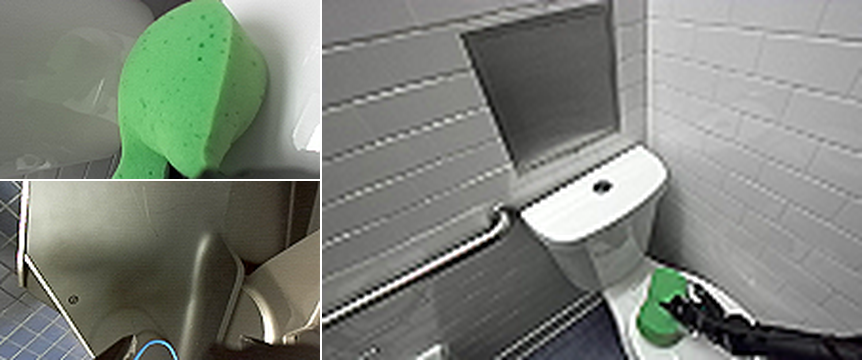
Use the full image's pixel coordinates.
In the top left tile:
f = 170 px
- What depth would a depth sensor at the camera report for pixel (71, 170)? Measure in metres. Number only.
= 0.504
